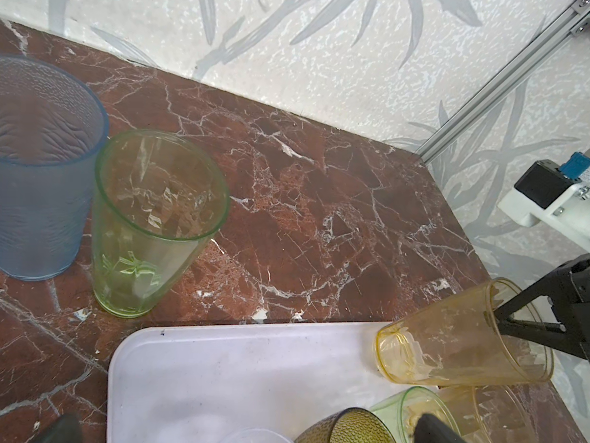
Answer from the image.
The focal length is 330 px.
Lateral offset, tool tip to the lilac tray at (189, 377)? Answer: Left: 5.2 cm
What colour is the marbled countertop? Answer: Reddish brown with pale veins
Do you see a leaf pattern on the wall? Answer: Yes, the wall has a grey leaf pattern on it.
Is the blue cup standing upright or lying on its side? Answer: The blue cup is standing upright.
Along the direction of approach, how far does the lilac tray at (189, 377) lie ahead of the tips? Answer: About 14.7 cm
